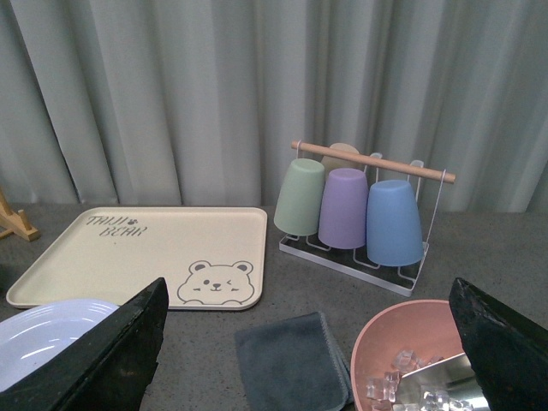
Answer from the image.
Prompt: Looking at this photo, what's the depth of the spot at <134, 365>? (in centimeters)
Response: It's roughly 8.0 centimeters from the lens.

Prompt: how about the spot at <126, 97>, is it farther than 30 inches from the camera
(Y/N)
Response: N.

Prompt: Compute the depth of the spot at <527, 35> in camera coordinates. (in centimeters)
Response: The depth is 57.3 centimeters.

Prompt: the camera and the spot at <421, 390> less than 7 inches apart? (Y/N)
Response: N.

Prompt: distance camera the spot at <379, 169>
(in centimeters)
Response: I'd say 52.1 centimeters.

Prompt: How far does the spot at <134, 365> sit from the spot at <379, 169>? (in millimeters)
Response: roughly 492 millimeters

